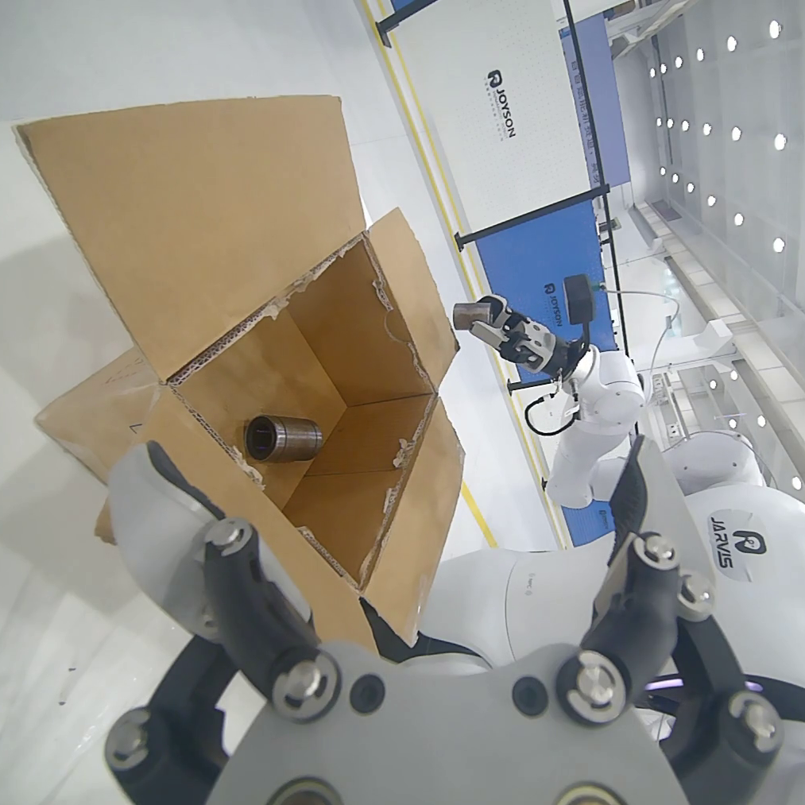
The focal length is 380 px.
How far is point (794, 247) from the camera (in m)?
4.846
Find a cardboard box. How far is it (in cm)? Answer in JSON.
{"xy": [217, 222], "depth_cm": 21.6}
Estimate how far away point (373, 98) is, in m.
2.166
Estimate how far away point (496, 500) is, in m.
2.973
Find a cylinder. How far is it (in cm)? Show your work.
Location: (270, 438)
Edge pixels: (245, 438), (323, 438)
Apparent span = 323 - 245 = 78 px
True span ~ 8.3 cm
Depth = focal length * true span / apparent span = 380 * 8.3 / 78 = 40.4 cm
